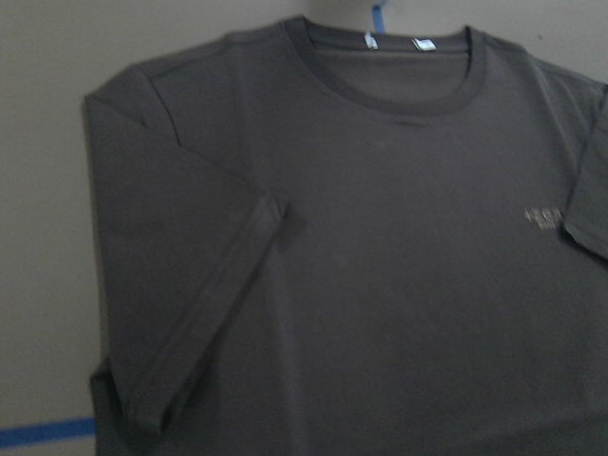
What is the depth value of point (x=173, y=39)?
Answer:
37.5 centimetres
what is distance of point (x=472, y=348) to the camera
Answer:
31.6 centimetres
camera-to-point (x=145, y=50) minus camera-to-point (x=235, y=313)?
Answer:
7.3 centimetres
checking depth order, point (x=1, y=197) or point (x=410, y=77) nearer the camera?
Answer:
point (x=1, y=197)
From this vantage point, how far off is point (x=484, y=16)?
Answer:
48.2 centimetres
